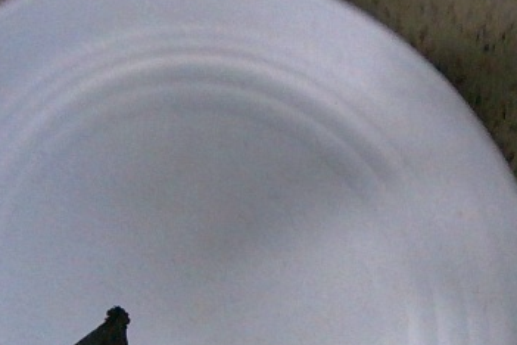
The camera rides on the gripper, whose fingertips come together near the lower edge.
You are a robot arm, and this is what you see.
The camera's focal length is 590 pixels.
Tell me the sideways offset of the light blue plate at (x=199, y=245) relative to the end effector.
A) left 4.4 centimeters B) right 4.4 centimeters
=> A
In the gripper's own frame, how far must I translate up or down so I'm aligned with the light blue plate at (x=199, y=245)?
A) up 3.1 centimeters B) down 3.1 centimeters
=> B
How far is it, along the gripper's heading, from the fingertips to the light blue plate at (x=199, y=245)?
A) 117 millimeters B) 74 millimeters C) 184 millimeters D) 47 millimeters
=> B
